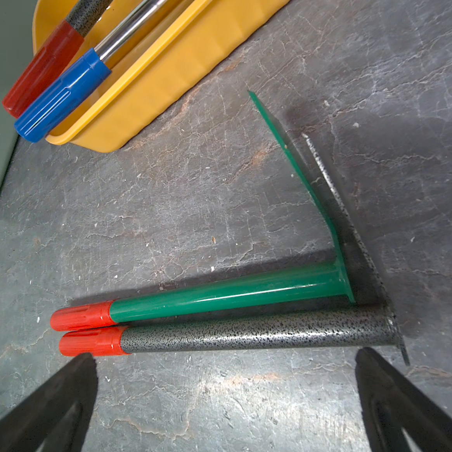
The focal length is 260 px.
Measured sideways from the fingers, the position of the speckled hoe located at 251,333 is 0.7 in to the right.
For the fingertips to be even with the green hoe located at 219,297, the arm must advance 3.9 in.
The left-right offset of the green hoe located at 219,297 with respect to the end effector is 0.2 in to the left.
Along the tool axis, the speckled hoe located at 251,333 sits beyond the tool tip by 2.8 in.
